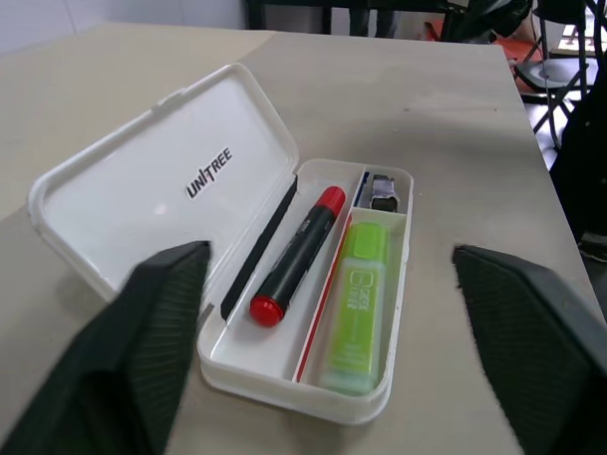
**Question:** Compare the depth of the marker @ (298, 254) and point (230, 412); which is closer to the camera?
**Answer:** point (230, 412)

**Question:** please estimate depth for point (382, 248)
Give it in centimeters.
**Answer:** around 23.5 centimeters

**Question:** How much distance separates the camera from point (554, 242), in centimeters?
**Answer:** around 25.6 centimeters

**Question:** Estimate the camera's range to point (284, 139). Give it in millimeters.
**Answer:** around 296 millimeters

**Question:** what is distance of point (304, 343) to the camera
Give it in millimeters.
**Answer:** around 189 millimeters

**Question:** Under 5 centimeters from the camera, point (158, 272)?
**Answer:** no

